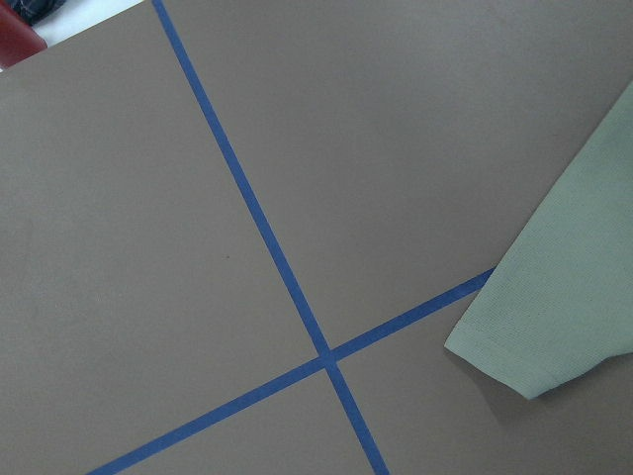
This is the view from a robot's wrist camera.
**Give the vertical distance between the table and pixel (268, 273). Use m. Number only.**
0.000

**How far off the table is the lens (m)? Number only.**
0.376

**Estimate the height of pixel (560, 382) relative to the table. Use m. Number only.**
0.017

